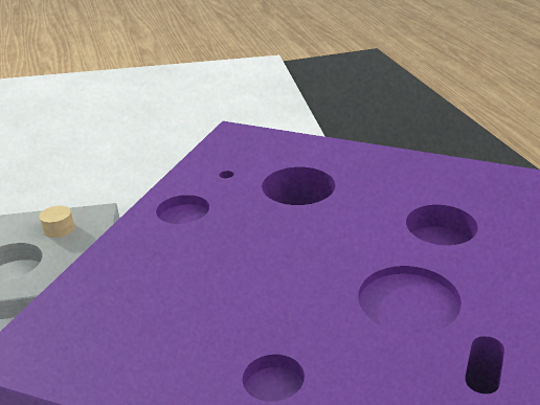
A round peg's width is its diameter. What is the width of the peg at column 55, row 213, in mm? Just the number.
16
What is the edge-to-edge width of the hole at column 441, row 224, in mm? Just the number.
29
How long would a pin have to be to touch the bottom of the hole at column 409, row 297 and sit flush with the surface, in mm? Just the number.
4
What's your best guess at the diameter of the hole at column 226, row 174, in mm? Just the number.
7
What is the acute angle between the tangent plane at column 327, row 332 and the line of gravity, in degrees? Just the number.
90
